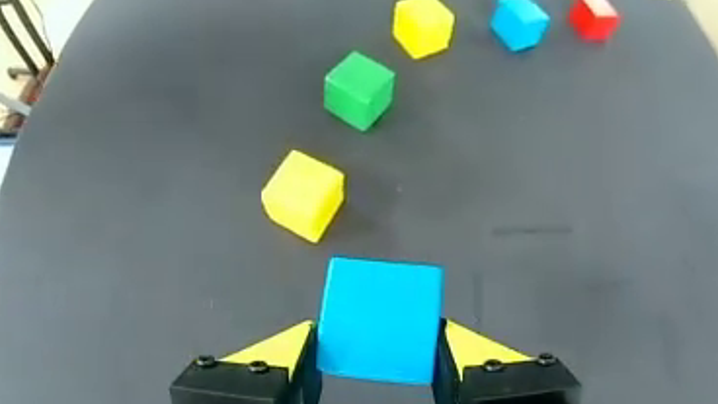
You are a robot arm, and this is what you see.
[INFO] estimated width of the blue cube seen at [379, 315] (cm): 3
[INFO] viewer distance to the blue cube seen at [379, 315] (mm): 100
